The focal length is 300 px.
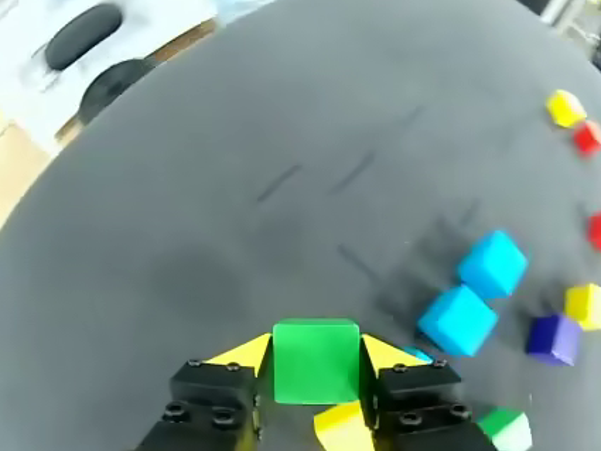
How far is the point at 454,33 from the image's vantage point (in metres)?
0.273

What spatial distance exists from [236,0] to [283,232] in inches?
46.14

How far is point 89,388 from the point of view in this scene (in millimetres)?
148

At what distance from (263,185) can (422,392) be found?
0.534 ft

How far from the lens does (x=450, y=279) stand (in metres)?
0.179

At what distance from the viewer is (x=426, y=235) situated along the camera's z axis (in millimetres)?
188

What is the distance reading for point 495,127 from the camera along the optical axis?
8.78 inches

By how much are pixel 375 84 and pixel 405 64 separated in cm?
4.9

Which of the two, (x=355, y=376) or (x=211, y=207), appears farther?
(x=211, y=207)

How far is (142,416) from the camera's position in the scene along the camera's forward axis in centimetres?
14.5

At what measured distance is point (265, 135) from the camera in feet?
0.697

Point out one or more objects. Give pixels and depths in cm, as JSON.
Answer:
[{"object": "held green cube", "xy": [317, 361], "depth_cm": 9.7}, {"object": "yellow cube", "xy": [342, 433], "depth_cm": 12.3}]

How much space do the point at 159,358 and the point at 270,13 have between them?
1.122 feet

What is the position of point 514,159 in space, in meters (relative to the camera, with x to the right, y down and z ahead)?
(0.190, -0.060, 0.212)

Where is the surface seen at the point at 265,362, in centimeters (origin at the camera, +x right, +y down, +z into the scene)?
(-1.2, 4.6, 9.3)

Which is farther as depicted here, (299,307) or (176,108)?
(176,108)

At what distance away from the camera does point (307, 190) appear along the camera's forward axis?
19.8 centimetres
